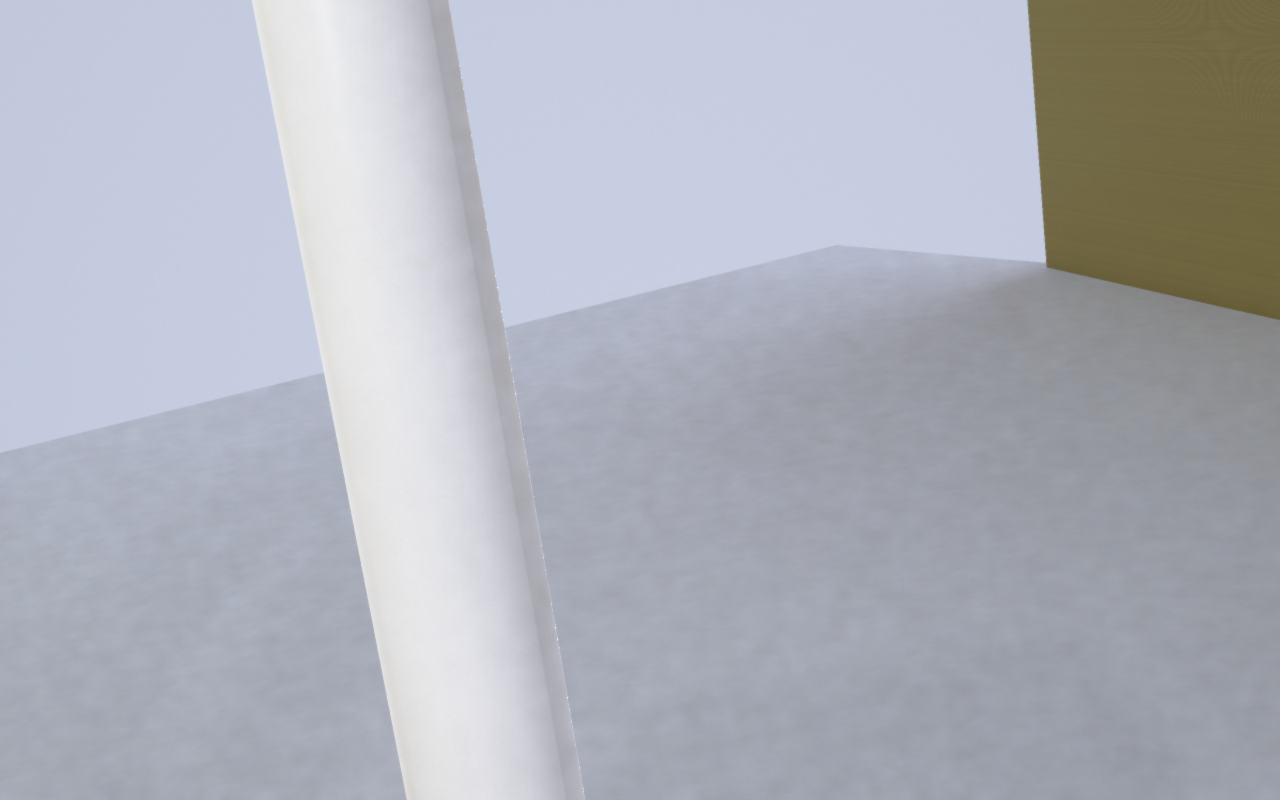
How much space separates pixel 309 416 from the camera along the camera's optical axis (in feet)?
16.799

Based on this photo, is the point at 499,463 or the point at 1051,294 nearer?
the point at 499,463

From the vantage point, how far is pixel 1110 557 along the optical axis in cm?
321.2

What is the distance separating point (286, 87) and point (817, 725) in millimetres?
2399

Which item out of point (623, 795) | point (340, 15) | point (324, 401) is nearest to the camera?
point (340, 15)

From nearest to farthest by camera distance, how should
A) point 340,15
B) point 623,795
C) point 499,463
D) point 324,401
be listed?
point 340,15
point 499,463
point 623,795
point 324,401

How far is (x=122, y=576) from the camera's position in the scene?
384.7 cm

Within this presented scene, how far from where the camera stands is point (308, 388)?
18.035 feet

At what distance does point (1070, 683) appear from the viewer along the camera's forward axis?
2.711 meters

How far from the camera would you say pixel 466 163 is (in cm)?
37.9

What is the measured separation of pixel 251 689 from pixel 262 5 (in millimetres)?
2866

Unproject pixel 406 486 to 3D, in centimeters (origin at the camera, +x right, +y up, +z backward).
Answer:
(-5.0, -1.8, -38.1)

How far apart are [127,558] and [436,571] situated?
148.18 inches

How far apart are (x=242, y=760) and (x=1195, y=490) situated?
188.7cm

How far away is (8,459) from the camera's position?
16.627 feet

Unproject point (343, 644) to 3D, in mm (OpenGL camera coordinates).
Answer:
(-540, -445, -3270)

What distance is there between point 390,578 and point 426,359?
5.0 centimetres

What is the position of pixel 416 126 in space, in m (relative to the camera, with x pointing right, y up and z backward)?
(-0.046, 0.056, -0.367)

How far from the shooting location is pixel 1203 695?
102.88 inches

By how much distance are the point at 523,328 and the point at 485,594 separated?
5.635 m

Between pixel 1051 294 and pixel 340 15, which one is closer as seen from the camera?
pixel 340 15

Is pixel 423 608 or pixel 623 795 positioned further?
pixel 623 795

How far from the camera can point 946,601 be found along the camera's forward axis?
3103 mm
